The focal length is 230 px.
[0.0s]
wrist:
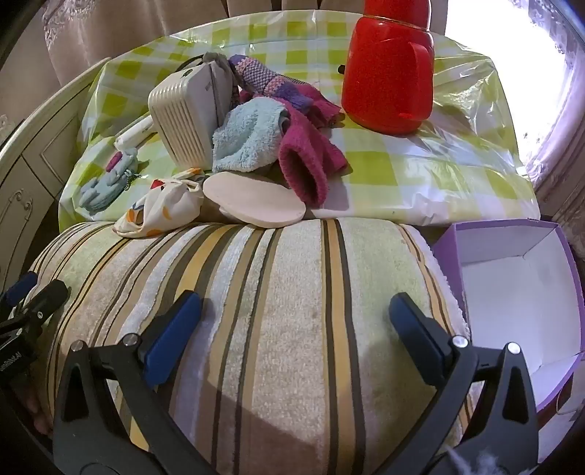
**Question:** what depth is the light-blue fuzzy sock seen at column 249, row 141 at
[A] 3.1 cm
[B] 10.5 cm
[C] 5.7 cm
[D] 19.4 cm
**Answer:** [D] 19.4 cm

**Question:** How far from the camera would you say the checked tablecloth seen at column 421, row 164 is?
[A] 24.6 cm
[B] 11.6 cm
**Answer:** [A] 24.6 cm

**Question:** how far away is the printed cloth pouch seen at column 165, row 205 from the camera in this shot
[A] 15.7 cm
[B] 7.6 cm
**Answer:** [A] 15.7 cm

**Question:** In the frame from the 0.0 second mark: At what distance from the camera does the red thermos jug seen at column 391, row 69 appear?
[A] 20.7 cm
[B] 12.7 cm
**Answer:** [A] 20.7 cm

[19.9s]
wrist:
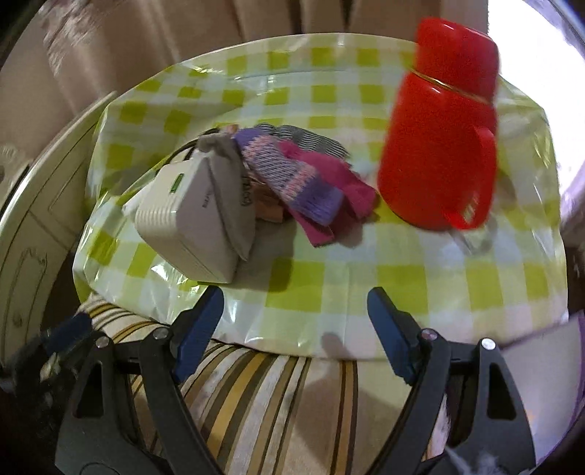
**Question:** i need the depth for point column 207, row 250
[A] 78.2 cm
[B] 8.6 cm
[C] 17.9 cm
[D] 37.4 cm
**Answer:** [C] 17.9 cm

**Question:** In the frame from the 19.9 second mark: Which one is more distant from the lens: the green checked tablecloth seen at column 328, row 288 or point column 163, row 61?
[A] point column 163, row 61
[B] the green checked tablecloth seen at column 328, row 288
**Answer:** [A] point column 163, row 61

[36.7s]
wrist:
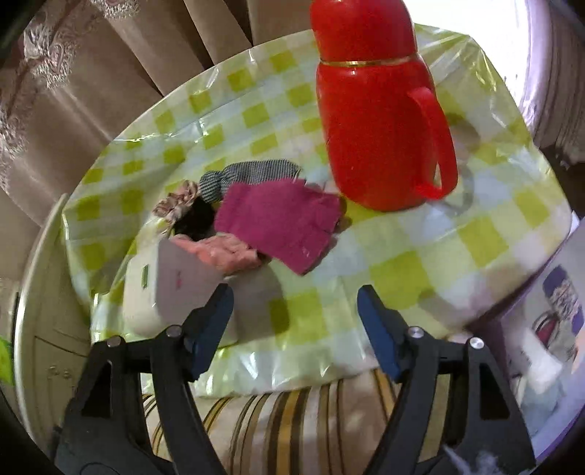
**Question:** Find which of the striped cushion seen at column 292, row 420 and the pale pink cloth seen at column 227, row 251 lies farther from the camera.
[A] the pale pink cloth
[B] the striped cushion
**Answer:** [A] the pale pink cloth

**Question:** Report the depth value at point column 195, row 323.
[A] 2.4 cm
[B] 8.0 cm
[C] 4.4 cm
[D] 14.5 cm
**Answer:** [B] 8.0 cm

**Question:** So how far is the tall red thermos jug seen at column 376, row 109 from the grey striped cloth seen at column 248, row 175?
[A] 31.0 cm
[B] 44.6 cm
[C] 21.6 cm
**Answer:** [C] 21.6 cm

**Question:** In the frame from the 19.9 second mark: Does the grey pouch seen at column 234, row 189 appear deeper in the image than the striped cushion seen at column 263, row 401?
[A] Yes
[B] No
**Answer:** [A] Yes

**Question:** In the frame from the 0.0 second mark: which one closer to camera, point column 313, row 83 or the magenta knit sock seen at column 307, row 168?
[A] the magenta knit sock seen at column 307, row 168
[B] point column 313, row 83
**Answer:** [A] the magenta knit sock seen at column 307, row 168

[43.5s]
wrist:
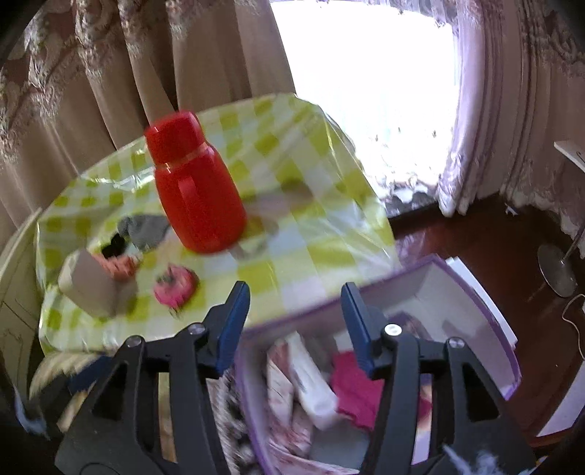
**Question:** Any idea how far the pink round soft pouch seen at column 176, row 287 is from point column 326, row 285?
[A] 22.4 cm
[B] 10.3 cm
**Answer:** [A] 22.4 cm

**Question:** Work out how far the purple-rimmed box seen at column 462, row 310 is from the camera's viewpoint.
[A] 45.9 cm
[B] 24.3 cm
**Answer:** [B] 24.3 cm

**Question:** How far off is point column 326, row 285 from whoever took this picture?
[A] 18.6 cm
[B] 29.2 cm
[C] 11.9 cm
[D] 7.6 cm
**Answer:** [B] 29.2 cm

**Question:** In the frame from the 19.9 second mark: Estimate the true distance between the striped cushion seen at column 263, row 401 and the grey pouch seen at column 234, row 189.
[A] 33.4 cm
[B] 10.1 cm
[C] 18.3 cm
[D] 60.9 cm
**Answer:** [C] 18.3 cm

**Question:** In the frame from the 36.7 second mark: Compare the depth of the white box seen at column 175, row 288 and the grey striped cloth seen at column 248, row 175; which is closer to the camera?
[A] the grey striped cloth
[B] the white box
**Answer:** [B] the white box

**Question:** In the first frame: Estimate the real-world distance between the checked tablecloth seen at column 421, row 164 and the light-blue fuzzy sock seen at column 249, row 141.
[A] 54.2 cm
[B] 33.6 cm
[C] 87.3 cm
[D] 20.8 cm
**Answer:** [D] 20.8 cm

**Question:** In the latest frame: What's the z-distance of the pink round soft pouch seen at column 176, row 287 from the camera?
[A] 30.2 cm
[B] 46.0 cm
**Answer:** [A] 30.2 cm

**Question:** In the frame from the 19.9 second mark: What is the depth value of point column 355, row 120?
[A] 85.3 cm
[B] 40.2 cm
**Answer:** [B] 40.2 cm

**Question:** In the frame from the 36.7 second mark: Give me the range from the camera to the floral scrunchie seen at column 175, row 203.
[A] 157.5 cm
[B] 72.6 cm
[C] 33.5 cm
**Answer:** [C] 33.5 cm

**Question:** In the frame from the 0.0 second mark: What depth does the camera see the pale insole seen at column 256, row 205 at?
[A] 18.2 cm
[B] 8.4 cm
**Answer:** [A] 18.2 cm

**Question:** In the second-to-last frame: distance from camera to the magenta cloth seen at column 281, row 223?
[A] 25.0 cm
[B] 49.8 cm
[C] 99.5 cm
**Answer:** [A] 25.0 cm

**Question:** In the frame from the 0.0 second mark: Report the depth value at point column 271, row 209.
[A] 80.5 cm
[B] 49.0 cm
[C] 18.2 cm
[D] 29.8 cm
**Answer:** [C] 18.2 cm

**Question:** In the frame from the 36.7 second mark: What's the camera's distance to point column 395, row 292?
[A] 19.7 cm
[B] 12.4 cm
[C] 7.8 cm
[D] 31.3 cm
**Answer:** [A] 19.7 cm

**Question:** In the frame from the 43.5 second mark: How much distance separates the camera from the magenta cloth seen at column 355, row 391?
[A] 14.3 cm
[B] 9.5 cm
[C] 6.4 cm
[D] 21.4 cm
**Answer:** [D] 21.4 cm

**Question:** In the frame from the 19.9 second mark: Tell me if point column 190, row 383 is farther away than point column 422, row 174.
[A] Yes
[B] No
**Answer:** [B] No

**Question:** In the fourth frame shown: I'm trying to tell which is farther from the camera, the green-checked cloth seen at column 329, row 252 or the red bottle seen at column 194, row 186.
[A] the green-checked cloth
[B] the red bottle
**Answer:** [A] the green-checked cloth

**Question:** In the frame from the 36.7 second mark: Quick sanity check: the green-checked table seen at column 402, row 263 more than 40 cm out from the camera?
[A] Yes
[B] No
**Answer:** [B] No

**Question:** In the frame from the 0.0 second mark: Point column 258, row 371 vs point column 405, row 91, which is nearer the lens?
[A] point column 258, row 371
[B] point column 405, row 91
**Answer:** [A] point column 258, row 371

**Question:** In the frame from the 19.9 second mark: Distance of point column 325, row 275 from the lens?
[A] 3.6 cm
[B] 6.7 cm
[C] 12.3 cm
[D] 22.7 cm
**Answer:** [D] 22.7 cm

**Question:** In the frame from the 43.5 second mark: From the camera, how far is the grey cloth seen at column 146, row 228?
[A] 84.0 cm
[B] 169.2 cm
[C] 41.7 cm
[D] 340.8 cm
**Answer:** [C] 41.7 cm

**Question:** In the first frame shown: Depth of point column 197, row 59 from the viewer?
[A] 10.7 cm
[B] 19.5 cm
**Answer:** [B] 19.5 cm

